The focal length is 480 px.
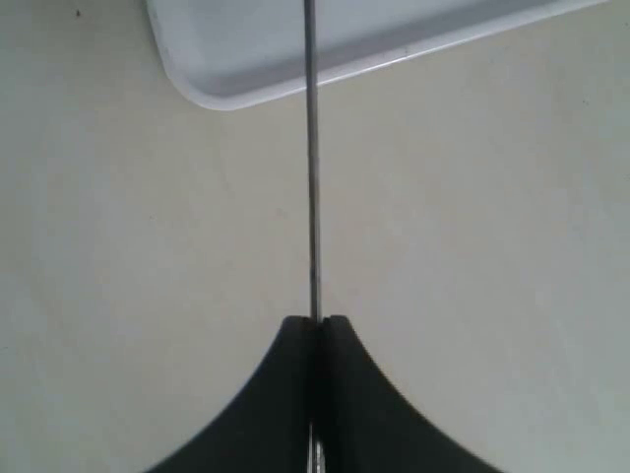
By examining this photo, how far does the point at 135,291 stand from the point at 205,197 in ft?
0.199

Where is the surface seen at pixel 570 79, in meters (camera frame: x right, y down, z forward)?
(0.125, -0.067, 0.239)

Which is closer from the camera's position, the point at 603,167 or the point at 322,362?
the point at 322,362

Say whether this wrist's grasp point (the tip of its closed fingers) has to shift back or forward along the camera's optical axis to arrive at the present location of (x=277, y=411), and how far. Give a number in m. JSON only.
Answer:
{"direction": "back", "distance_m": 0.044}

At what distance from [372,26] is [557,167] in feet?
0.376

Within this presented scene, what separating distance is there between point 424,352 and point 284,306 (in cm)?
7.4

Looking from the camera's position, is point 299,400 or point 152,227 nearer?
point 299,400

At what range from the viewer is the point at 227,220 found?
0.818 feet

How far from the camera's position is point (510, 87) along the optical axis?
0.240 m

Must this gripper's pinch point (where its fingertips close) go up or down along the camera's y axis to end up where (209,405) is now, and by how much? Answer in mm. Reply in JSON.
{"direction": "down", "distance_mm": 63}

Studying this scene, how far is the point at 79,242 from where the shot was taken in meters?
0.254

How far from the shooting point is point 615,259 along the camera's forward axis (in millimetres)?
238

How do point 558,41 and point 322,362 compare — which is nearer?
point 322,362

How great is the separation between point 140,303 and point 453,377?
16.3 cm

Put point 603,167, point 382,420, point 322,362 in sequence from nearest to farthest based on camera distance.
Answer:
point 382,420
point 322,362
point 603,167

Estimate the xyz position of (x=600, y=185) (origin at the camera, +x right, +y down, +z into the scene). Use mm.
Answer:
(140, -15, 238)

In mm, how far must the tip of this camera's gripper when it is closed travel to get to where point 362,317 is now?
129

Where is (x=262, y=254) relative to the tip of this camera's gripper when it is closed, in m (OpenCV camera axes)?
(-0.028, -0.014, 0.128)

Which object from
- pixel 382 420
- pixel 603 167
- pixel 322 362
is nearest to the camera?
pixel 382 420

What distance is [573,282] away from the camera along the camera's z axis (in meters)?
0.239

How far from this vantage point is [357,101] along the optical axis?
9.64 inches

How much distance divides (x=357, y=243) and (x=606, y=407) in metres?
0.144

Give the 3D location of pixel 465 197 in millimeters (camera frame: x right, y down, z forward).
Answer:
(75, -10, 242)

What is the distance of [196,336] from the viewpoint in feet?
0.822

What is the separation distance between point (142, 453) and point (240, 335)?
7.9 cm

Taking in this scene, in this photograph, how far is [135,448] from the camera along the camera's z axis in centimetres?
25.2

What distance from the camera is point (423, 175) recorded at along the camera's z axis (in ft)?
0.798
